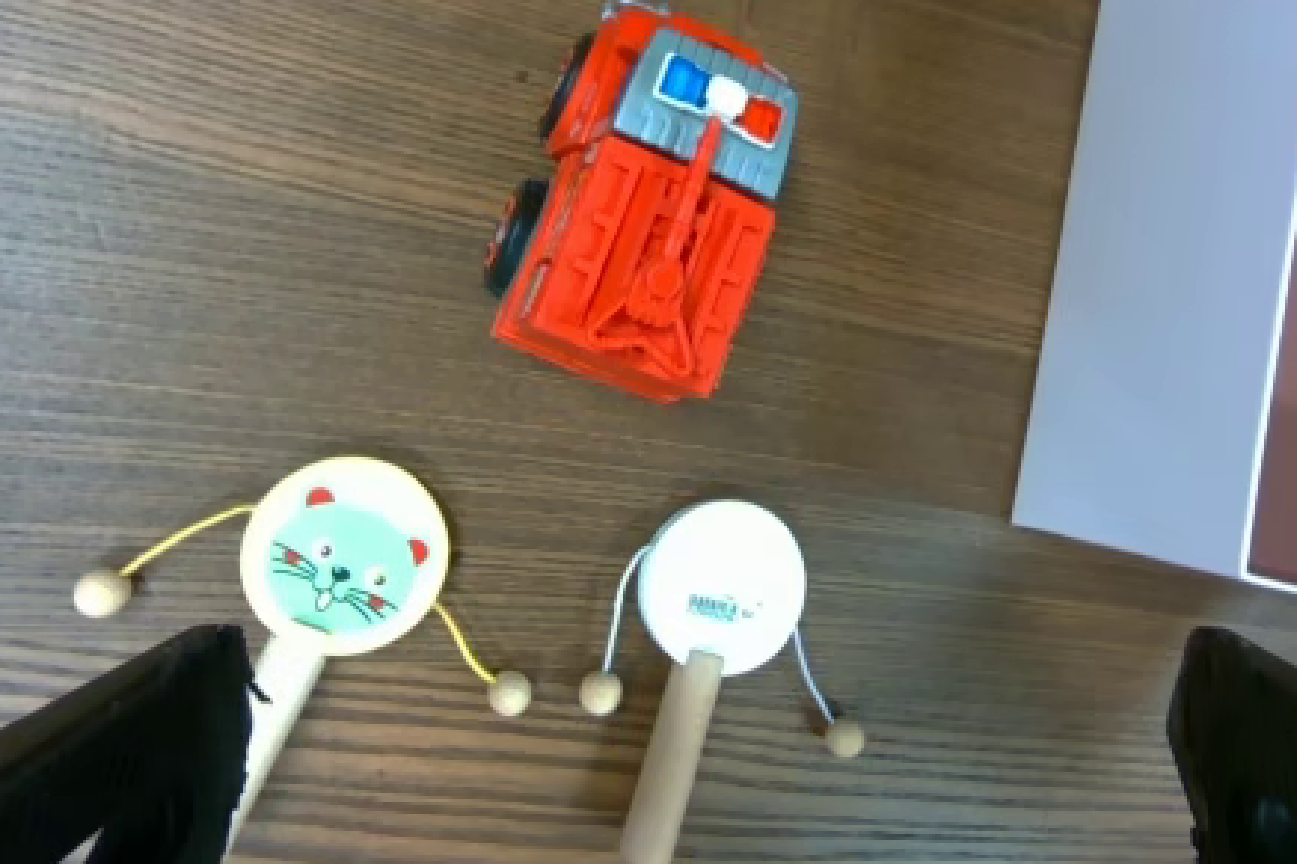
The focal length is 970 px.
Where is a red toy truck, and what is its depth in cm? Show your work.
Position in the image: (627, 256)
Endpoints: (555, 165), (763, 245)
Size in the image = sqrt((763 - 555)^2 + (245 - 165)^2) = 223 px
Actual size: about 5.2 cm
Depth = focal length * actual size / size in the image = 970 * 5.2 / 223 = 22.6 cm
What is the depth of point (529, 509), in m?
0.27
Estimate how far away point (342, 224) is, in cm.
25.4
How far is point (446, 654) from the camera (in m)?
0.26
